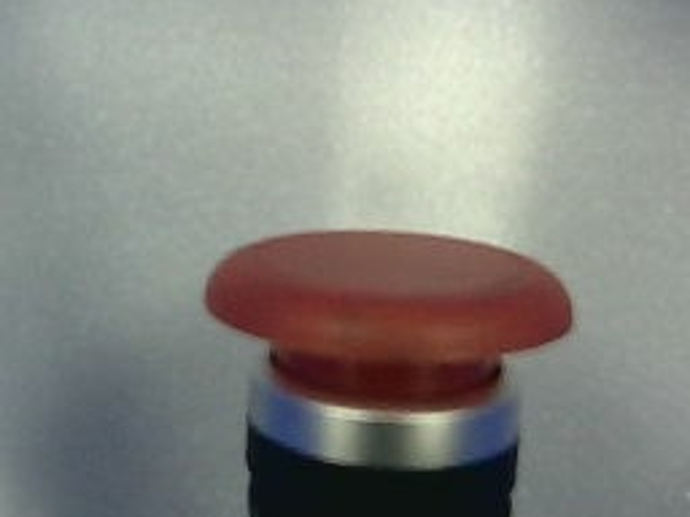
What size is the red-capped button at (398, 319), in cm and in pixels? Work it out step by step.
Real span ≈ 3.8 cm
Opposite edges: (222, 319), (570, 319)
Apparent span = 570 - 222 = 348 px
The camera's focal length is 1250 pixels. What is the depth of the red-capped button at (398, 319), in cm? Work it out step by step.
Distance = focal length × real span / apparent span = 1250 × 3.8 / 348 = 13.6 cm
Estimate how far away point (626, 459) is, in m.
0.167
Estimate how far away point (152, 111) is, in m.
0.164
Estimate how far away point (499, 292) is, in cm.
13.5
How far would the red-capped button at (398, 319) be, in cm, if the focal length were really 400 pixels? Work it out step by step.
Distance = focal length × real span / apparent span = 400 × 3.8 / 348 = 4.4 cm
